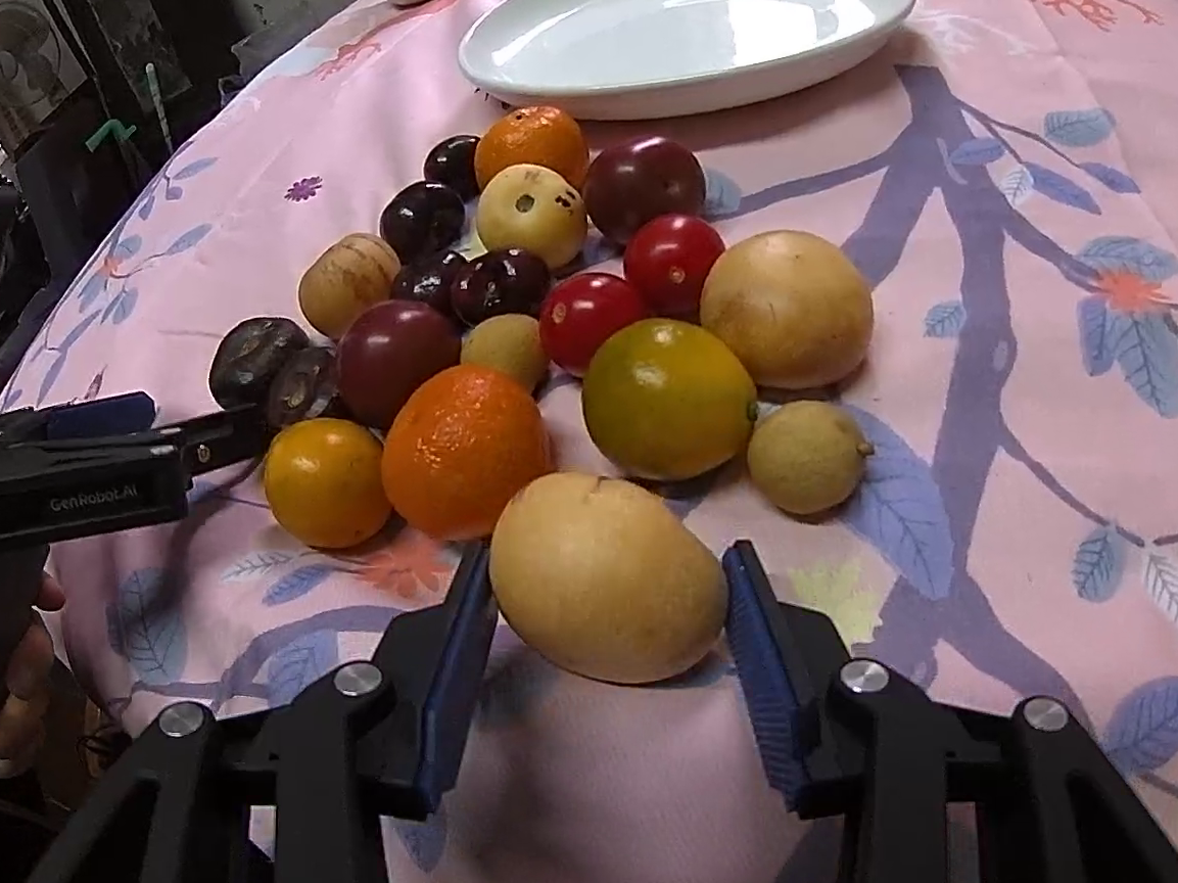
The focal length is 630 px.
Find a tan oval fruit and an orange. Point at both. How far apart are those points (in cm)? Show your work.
Tan oval fruit: at (602, 583), depth ≈ 10.1 cm
Orange: at (466, 439), depth ≈ 14.3 cm
Difference in the image plane ≈ 3.9 cm
Depth difference = 14.3 - 10.1 = 4.2 cm
Distance = sqrt(difference in the image plane^2 + depth difference^2) = sqrt(3.9^2 + 4.2^2) = 5.7 cm
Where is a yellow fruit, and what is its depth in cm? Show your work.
Location: (670, 403)
Edge pixels: (582, 395), (755, 405)
Apparent span = sqrt((755 - 582)^2 + (405 - 395)^2) = 173 px
Real span ≈ 4.1 cm
Distance from the camera = focal length * real span / apparent span = 630 * 4.1 / 173 = 14.9 cm
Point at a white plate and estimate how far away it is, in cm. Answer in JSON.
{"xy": [664, 30], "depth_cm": 32.4}
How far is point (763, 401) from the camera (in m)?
0.163
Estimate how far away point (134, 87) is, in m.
1.297
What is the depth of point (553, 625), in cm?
10.3
